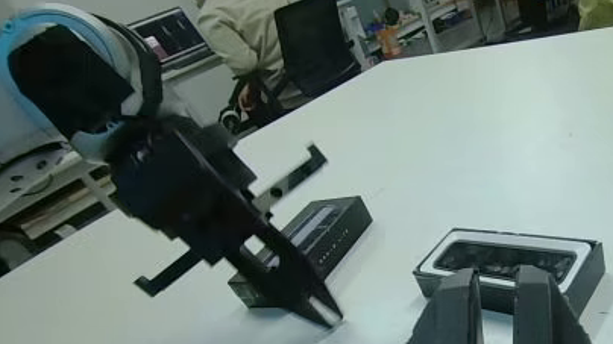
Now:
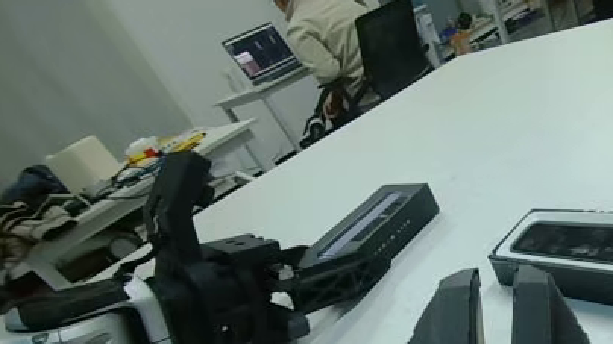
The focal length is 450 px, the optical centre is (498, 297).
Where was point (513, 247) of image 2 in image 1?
[436, 264]
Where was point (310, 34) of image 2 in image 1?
[224, 22]
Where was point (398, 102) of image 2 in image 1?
[325, 103]
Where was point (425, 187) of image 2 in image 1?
[358, 199]
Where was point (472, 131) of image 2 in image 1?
[398, 143]
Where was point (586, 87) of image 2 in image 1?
[505, 107]
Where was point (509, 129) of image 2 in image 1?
[433, 144]
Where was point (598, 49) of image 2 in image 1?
[518, 69]
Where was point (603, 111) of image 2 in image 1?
[519, 133]
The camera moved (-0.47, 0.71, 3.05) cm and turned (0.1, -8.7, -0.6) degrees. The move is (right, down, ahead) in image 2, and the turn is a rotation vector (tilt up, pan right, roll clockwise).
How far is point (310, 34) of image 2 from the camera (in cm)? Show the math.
In image 1: (224, 22)
Lens distortion: small
With the camera's turn undone = (224, 22) rotated by (-0.1, 8.7, 0.6) degrees = (313, 41)
Shift in y = 41 - 34 = 7 px, too small to triangulate
Depth by eye ≈ 207.7 cm
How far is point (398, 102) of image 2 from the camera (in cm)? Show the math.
In image 1: (325, 103)
Lens distortion: small
With the camera's turn undone = (325, 103) rotated by (-0.1, 8.7, 0.6) degrees = (402, 111)
Shift in y = 111 - 102 = 9 px, too small to triangulate
Depth by eye ≈ 79.3 cm
